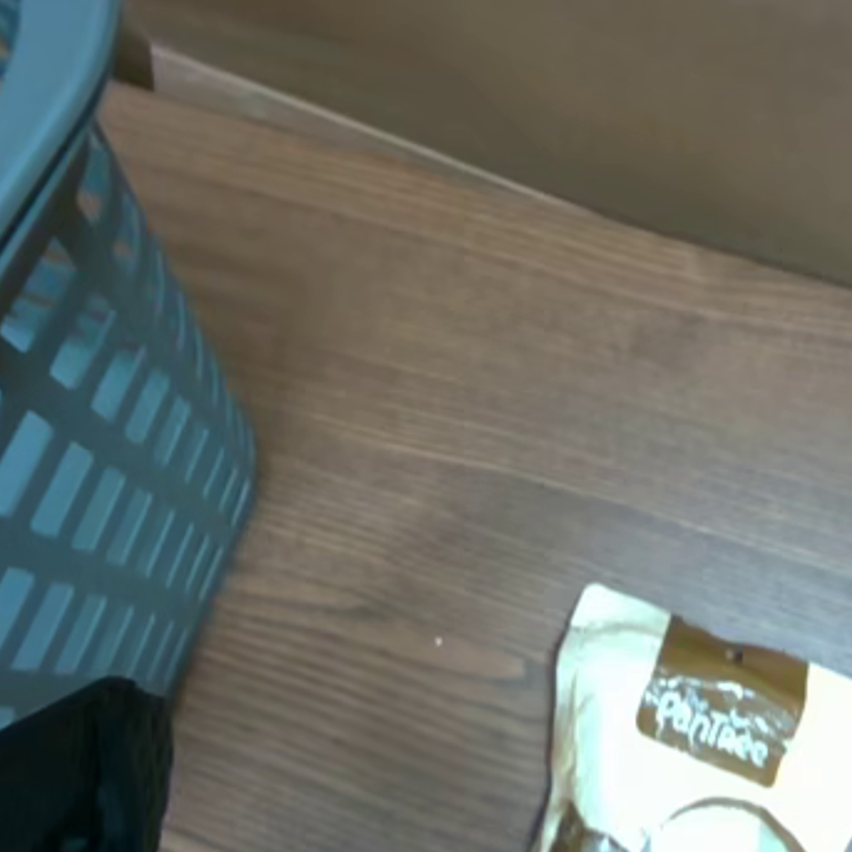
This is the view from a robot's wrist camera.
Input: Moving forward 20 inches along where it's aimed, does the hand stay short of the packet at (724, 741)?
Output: No.
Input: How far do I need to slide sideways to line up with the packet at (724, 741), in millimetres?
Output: Right: 80 millimetres.
